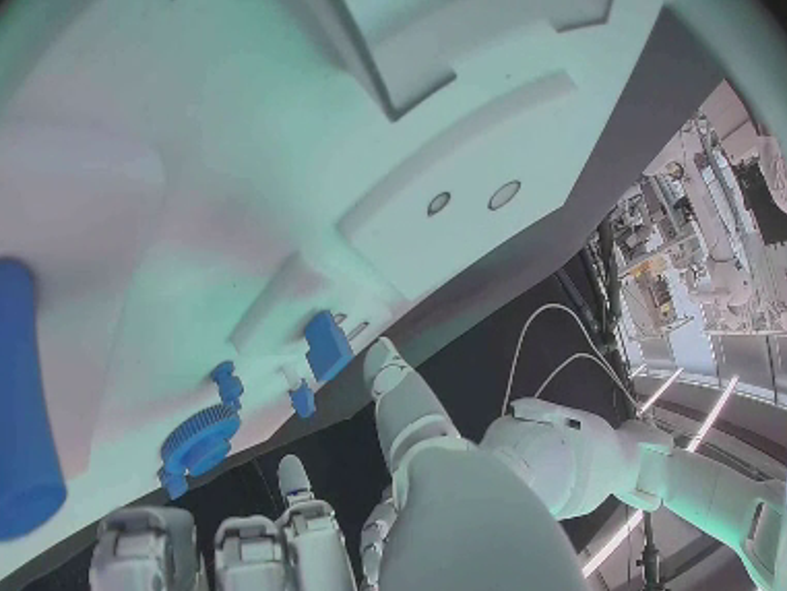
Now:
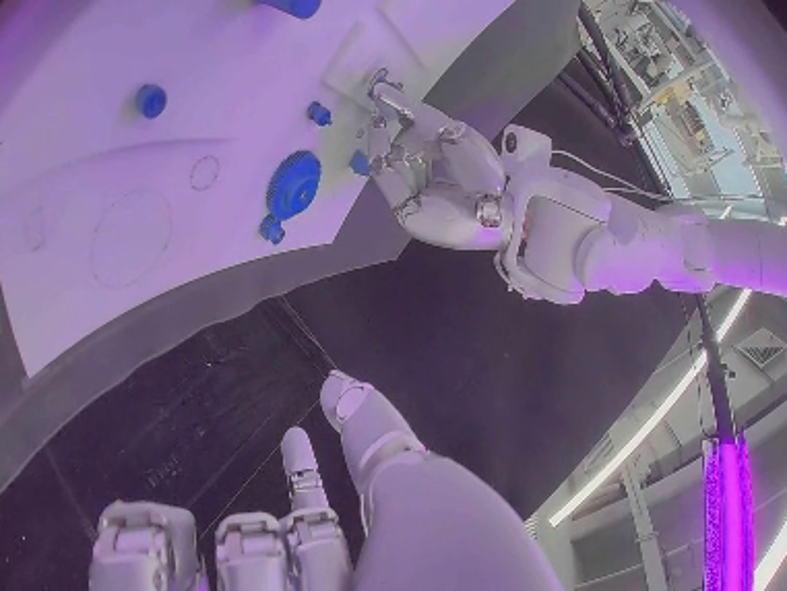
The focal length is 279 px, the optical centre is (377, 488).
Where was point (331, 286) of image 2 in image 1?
hidden
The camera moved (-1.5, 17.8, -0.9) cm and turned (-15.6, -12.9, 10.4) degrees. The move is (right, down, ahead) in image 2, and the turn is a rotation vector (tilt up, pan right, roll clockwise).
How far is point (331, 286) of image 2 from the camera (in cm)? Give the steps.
Match in image 1: hidden, so can't triangulate
Depth ≈ 89.3 cm
